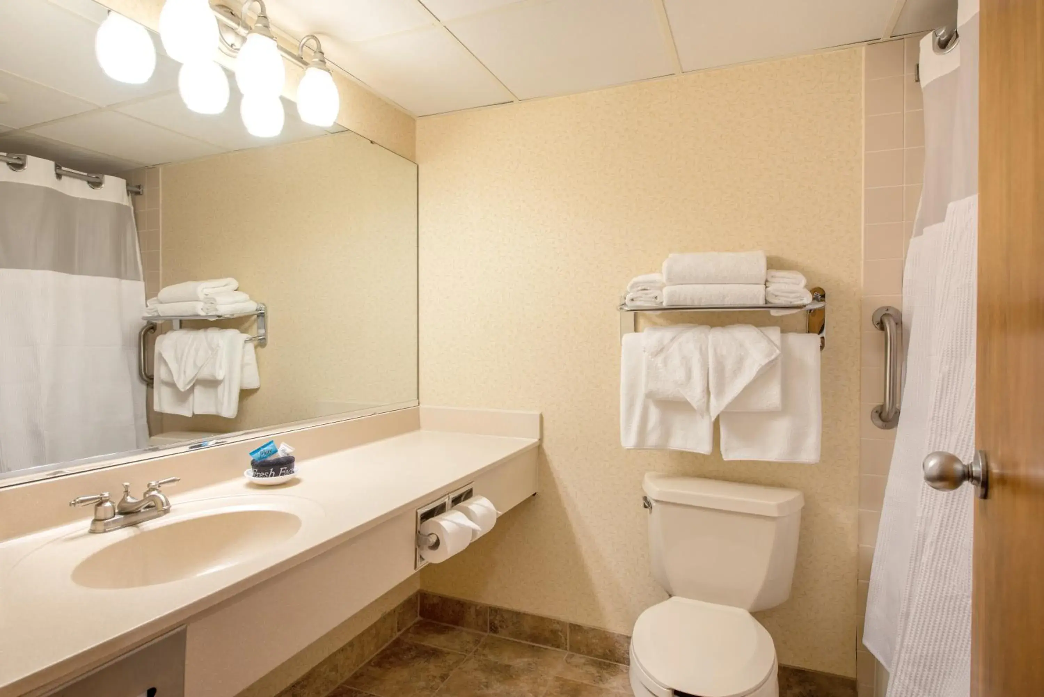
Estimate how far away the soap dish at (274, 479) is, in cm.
132.3
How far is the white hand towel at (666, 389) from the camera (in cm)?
163.7
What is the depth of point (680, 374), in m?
1.580
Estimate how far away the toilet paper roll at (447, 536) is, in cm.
127.4
